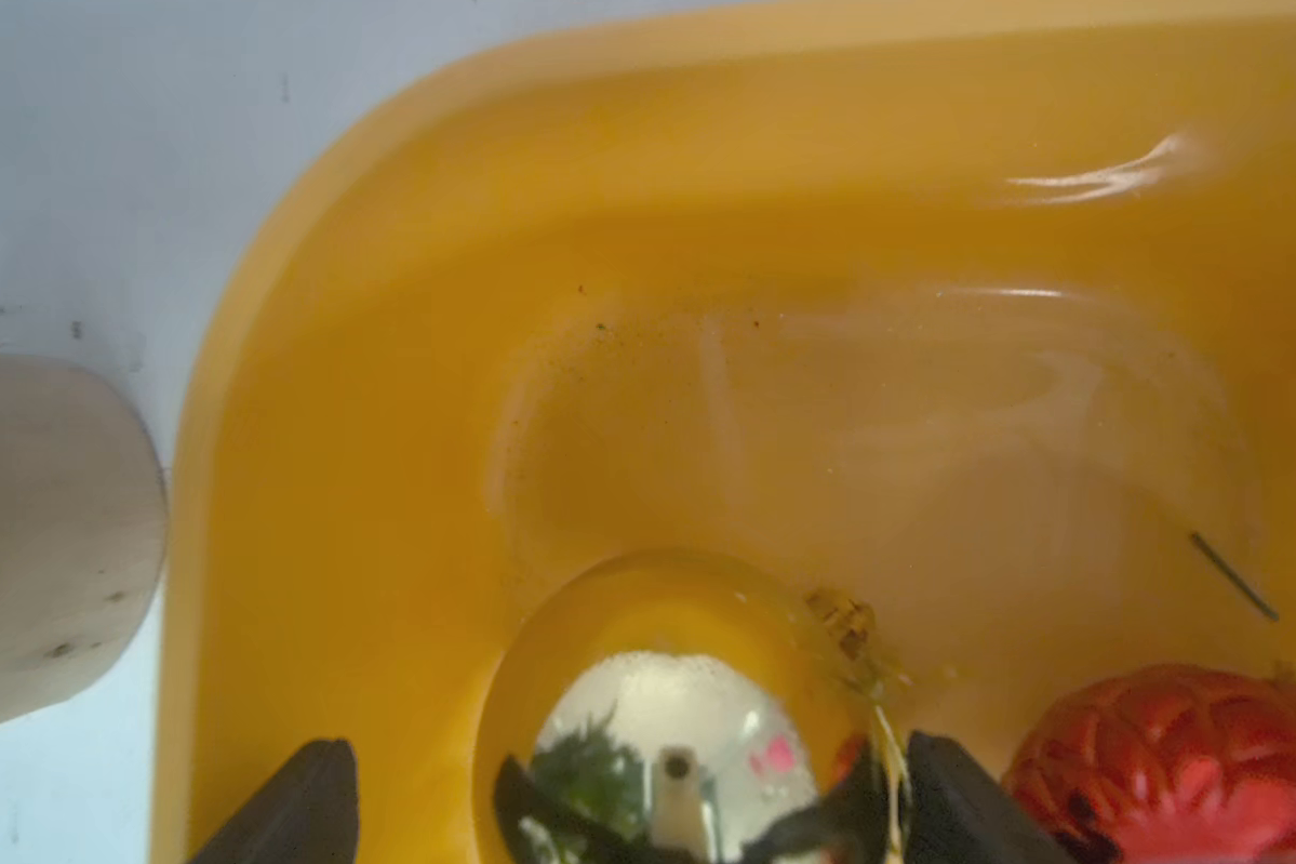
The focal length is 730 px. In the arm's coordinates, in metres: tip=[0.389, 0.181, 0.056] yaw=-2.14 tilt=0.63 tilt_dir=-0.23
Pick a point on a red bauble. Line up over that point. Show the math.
Red bauble: pixel (1266, 828)
Spot straight below the gripper: (599, 775)
Gap right in the picture ≈ 0.074 m
Gap up in the picture ≈ 0.001 m
Picture right, in the arm's axes = (cos(yaw), sin(yaw)) = (cos(-2.14), sin(-2.14)) = (-0.539, -0.842)
Picture up, in the arm's axes = (-sin(yaw), cos(yaw)) = (0.842, -0.539)
Move = gap right × picture right + gap up × picture up = 0.074 × (-0.539, -0.842) + 0.001 × (0.842, -0.539) = (-0.039, -0.063) m
Goal = tip + move = (0.389, 0.181) + (-0.039, -0.063) = (0.350, 0.118) m
Length of the move = √((-0.039)² + (-0.063)²) = 0.074 m
Lined up before the move (within 0.02 m)? 0.074 ≥ 0.02, so no
